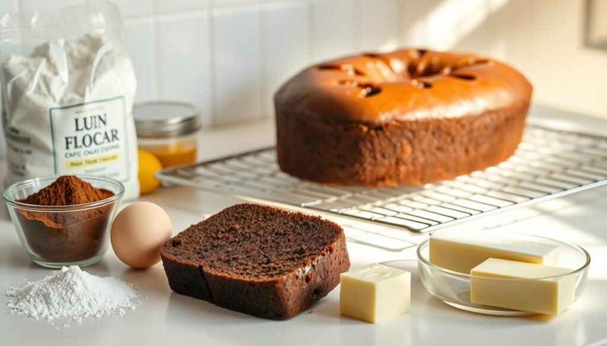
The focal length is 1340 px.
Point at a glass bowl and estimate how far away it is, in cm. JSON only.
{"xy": [460, 281], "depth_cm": 91.6}
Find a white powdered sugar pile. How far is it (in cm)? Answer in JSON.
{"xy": [72, 296], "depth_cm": 93.0}
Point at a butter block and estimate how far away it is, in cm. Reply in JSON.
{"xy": [485, 249], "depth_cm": 93.7}
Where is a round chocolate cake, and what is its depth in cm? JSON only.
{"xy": [400, 118], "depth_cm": 113.2}
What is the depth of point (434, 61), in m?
1.30
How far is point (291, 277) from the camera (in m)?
0.91
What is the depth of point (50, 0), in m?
1.27
